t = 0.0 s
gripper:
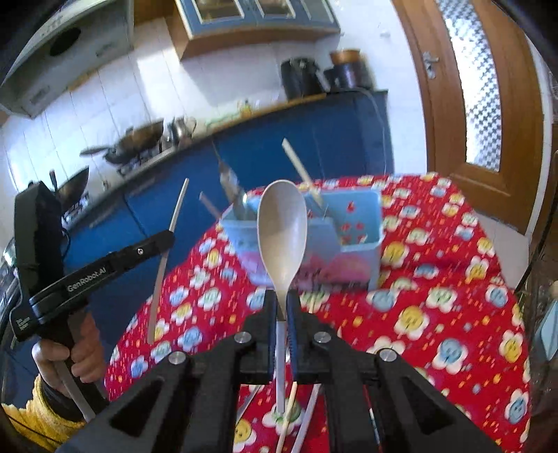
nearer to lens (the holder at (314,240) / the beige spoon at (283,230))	The beige spoon.
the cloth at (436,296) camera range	19.2 cm.
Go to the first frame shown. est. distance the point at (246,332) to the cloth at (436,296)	22.4 cm.
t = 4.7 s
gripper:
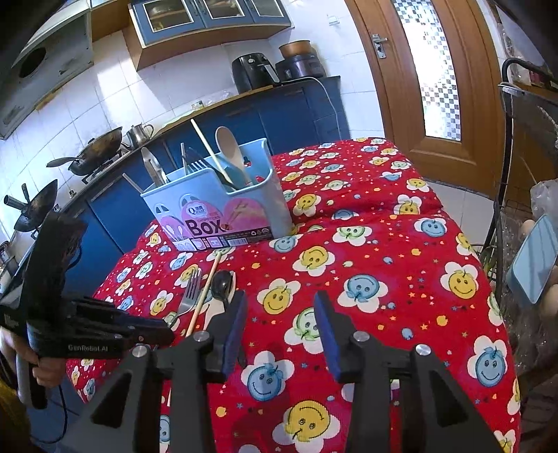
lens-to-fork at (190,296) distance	22.2 cm.
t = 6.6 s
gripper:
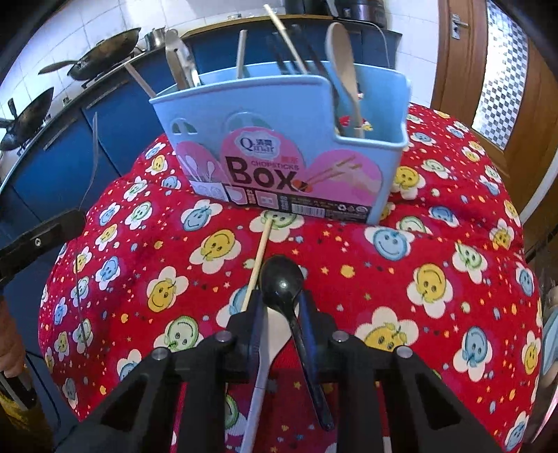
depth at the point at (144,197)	21.7 cm.
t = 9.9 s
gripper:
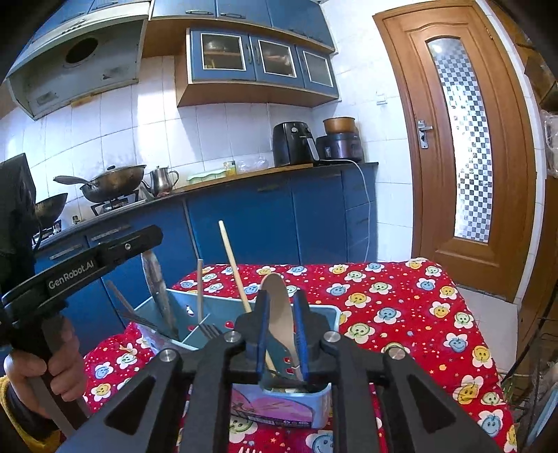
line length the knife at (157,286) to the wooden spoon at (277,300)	13.9 cm.
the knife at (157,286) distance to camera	20.2 cm.
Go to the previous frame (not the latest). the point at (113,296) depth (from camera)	14.8 cm.
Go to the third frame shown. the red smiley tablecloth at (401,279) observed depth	12.4 cm.
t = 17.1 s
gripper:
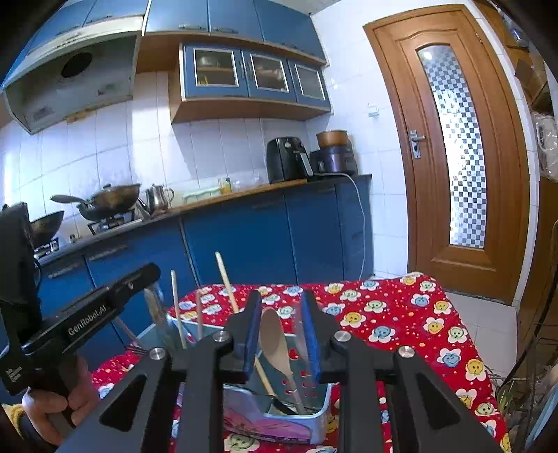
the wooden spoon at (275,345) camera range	15.7 cm.
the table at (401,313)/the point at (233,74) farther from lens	The point at (233,74).
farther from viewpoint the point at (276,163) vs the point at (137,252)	The point at (276,163).
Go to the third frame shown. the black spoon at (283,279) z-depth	12.5 cm.
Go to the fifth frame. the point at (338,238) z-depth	122.4 cm.
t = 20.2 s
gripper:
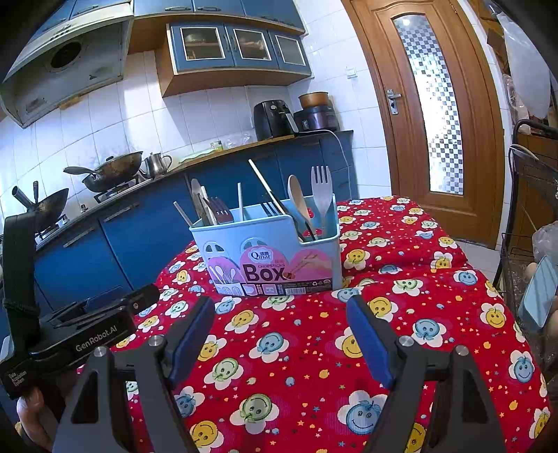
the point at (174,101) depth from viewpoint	101.4 cm.
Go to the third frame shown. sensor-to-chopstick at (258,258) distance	14.9 cm.
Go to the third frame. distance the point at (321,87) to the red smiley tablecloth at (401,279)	12.4 cm.
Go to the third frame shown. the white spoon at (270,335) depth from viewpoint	11.6 cm.
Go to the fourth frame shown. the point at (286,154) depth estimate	114.9 cm.
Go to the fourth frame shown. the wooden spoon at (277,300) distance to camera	15.5 cm.
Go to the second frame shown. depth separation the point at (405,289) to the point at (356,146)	26.6 cm.
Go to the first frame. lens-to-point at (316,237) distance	21.2 cm.
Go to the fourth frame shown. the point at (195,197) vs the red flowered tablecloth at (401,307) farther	The point at (195,197).
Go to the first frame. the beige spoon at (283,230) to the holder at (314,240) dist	8.5 cm.
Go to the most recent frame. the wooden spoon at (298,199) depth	26.3 cm.
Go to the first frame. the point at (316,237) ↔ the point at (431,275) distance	17.5 cm.
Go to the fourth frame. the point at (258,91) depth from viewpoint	104.9 cm.
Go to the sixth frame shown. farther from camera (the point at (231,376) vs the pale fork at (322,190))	The pale fork at (322,190).
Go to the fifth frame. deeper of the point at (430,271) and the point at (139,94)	The point at (430,271).
